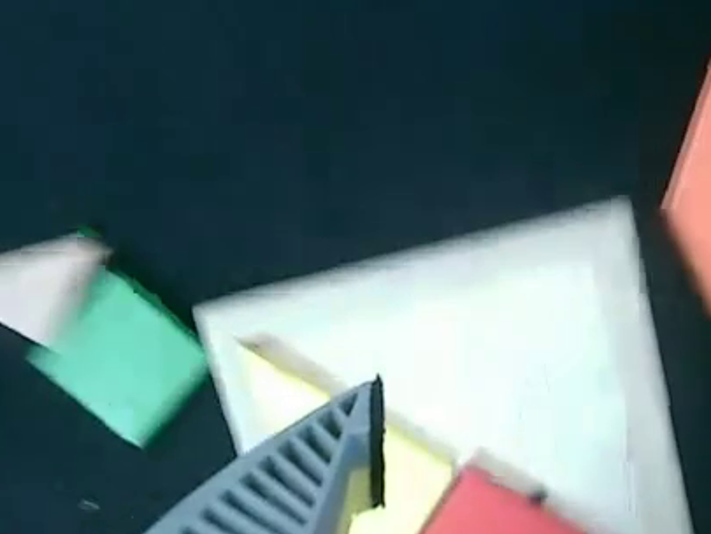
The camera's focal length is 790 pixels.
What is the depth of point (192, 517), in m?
0.096
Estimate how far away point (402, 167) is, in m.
0.208
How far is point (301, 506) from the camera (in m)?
0.099
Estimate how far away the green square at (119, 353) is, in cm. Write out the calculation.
Real span ~ 3.6 cm
Edges: (76, 318), (180, 404)
Span in pixels = sqrt((180 - 76)**2 + (404 - 318)**2) = 135 px
Distance = focal length * real span / span in pixels = 790 * 3.6 / 135 = 21.1 cm
